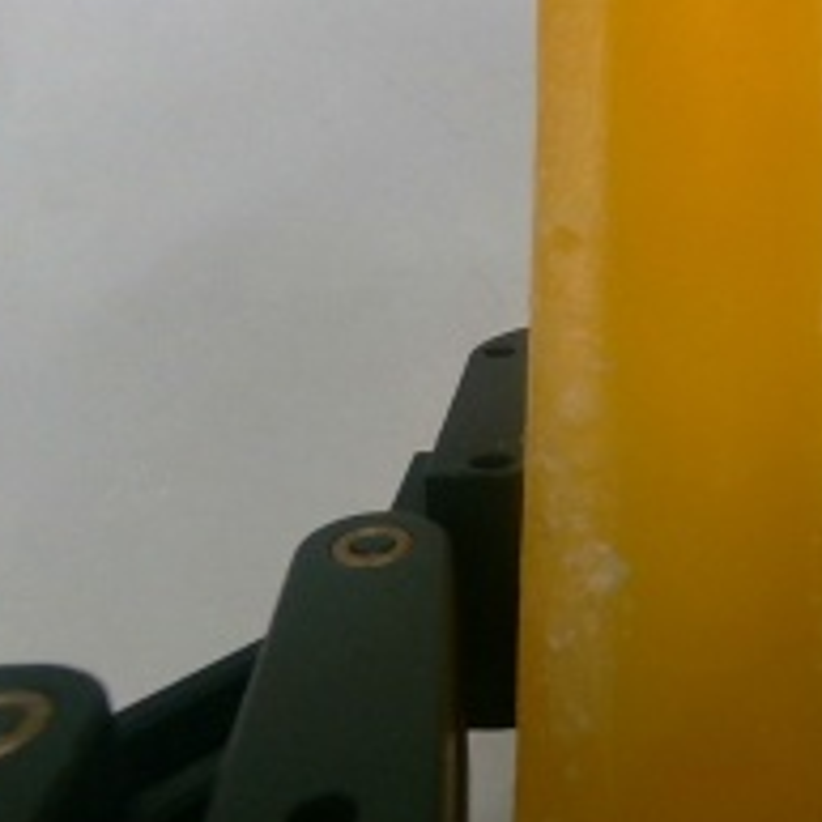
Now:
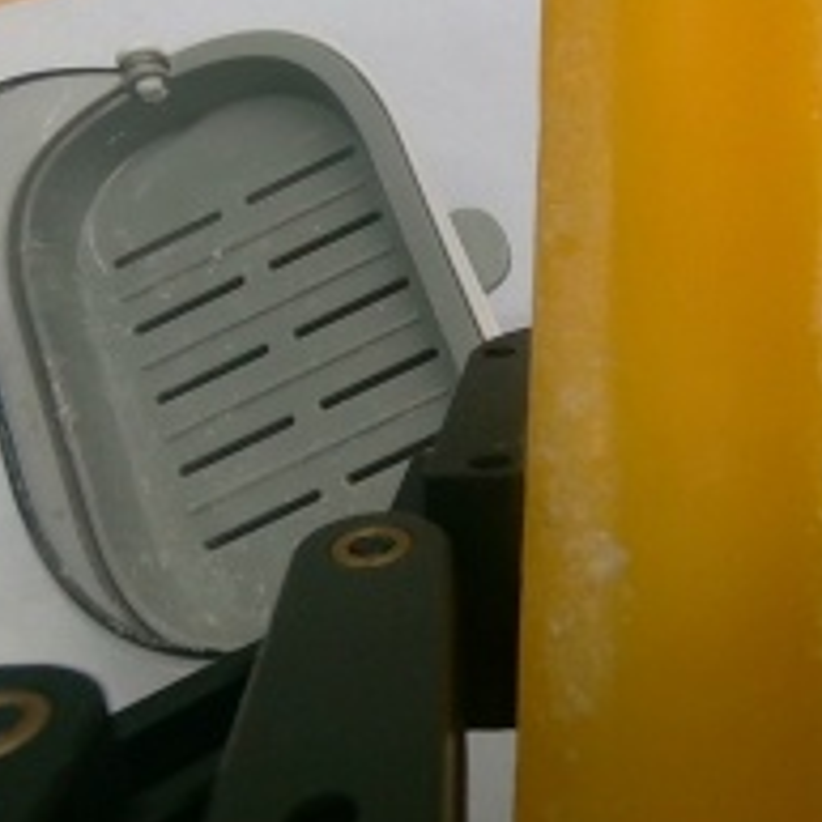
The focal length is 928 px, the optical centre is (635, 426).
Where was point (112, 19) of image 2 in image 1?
out of view
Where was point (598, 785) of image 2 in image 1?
moved
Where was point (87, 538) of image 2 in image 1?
out of view
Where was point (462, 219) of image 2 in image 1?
out of view
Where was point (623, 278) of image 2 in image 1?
moved
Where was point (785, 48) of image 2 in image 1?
moved
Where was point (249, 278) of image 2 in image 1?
out of view
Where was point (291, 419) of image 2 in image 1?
out of view
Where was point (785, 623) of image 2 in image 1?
moved
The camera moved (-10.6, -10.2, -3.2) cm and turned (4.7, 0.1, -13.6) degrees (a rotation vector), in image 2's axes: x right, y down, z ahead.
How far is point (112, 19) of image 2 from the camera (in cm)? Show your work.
Match in image 1: out of view, so can't triangulate
Depth ≈ 24.0 cm
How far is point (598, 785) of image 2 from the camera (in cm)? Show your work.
Match in image 1: it moved, so can't triangulate
Depth ≈ 6.8 cm
